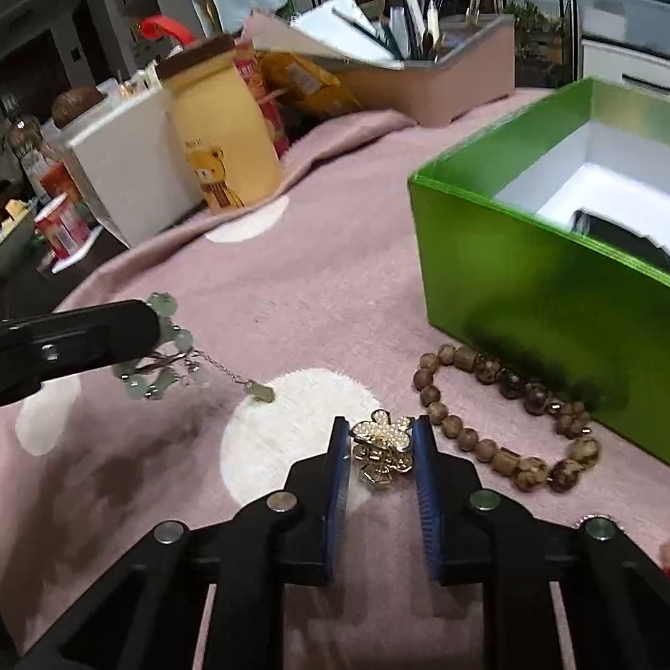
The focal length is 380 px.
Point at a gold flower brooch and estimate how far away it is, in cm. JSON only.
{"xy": [383, 446], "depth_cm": 12.4}
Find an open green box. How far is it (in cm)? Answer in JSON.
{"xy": [639, 324], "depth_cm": 8.8}
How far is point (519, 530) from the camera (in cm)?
6.7
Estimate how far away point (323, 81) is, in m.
0.30
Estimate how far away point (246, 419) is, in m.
0.15
